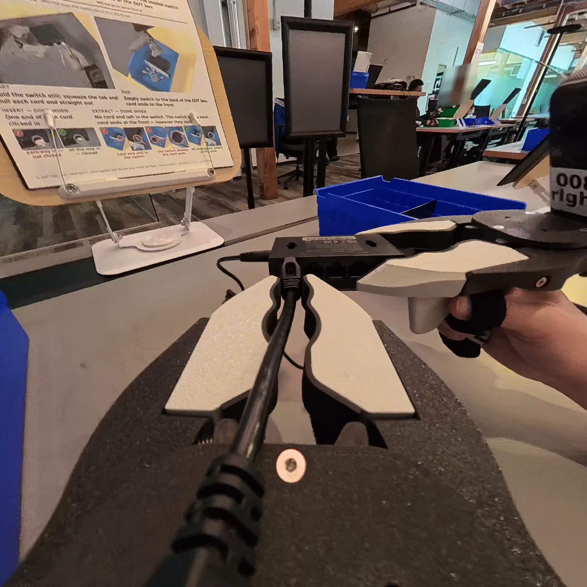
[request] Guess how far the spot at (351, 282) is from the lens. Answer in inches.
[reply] Depth: 6.1 in.
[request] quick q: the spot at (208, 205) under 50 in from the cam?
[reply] No
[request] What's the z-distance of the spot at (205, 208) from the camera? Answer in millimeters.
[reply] Depth: 3015 mm.
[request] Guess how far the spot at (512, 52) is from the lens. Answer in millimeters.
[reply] The spot at (512, 52) sits about 4974 mm away.
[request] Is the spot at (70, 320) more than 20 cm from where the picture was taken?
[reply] Yes
